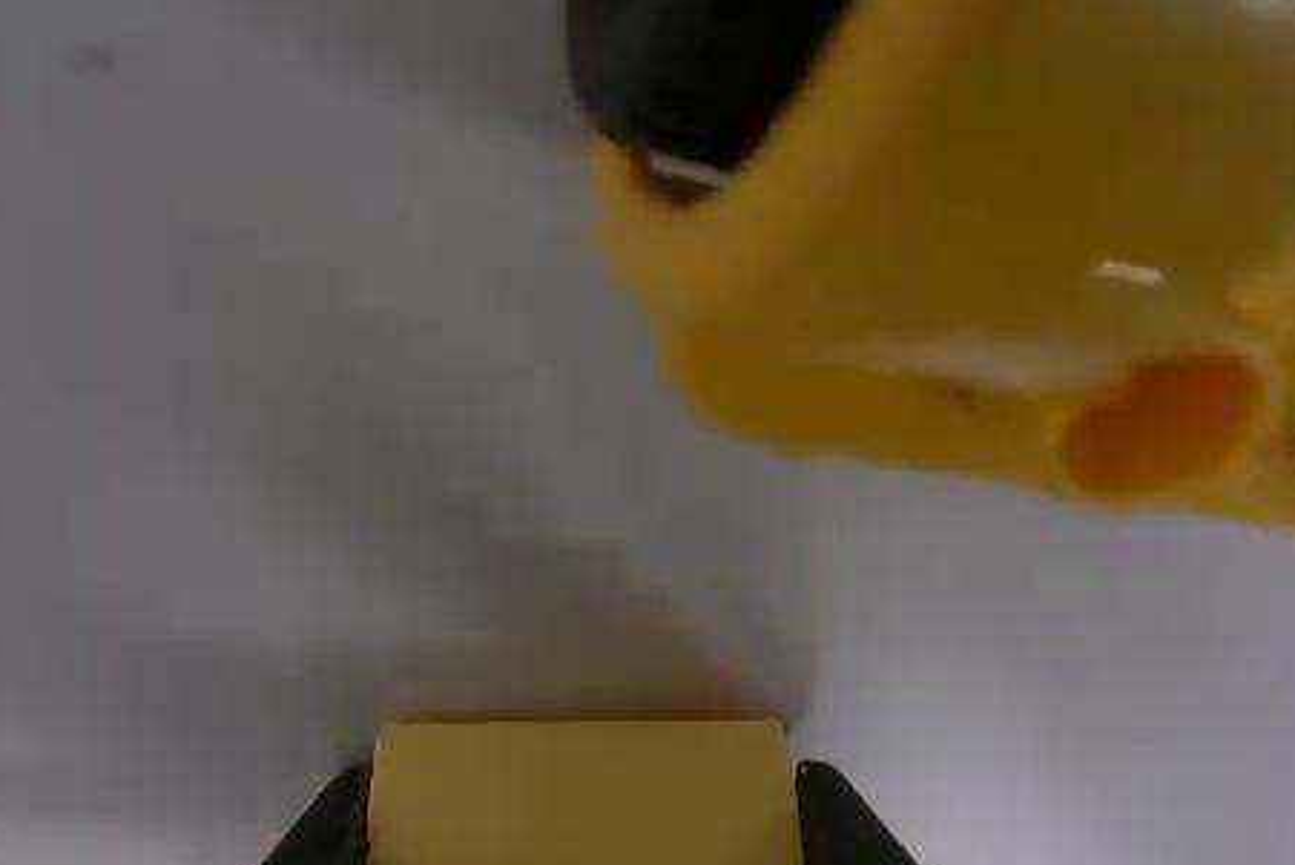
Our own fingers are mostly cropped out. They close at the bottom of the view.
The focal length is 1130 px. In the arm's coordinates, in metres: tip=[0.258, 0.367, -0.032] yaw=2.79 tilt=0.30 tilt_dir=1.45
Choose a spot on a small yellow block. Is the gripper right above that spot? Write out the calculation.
Small yellow block: at (581, 840)
Where the gripper would land: (591, 831)
Gap right in the picture ≈ -0.001 m
Gap up in the picture ≈ 0.014 m
Picture right, in the arm's axes = (cos(yaw), sin(yaw)) = (cos(2.79), sin(2.79)) = (-0.939, 0.344)
Picture up, in the arm's axes = (-sin(yaw), cos(yaw)) = (-0.344, -0.939)
Move = gap right * picture right + gap up * picture up = -0.001 * (-0.939, 0.344) + 0.014 * (-0.344, -0.939) = (-0.004, -0.013) m
New position = tip + move = (0.258, 0.367) + (-0.004, -0.013) = (0.254, 0.354) m
Distance to move = sqrt((-0.004)^2 + (-0.013)^2) = 0.014 m
Lined up (within 0.02 m)? 0.014 < 0.02, so yes
